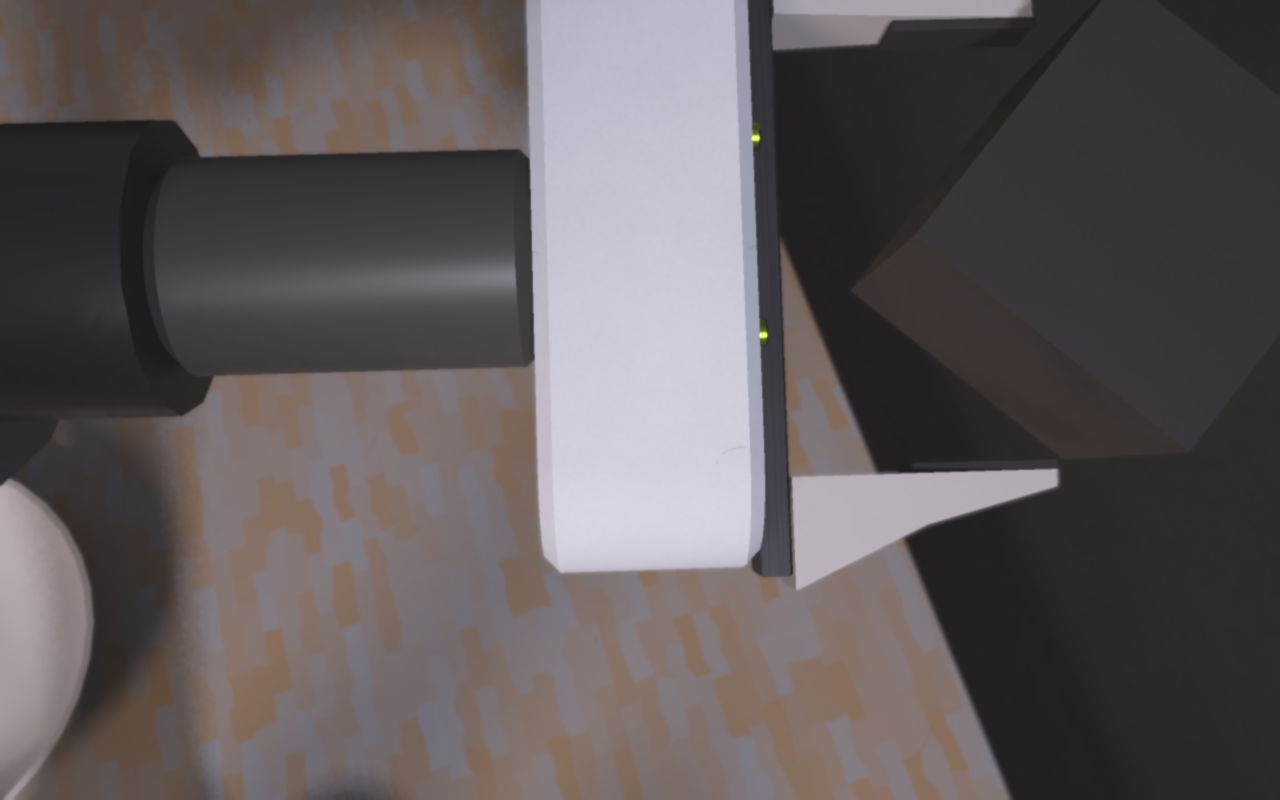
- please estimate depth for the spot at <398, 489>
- 23.6 in.
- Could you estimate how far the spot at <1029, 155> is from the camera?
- 7.9 in.
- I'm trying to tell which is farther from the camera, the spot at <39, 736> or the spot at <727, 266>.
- The spot at <39, 736>.
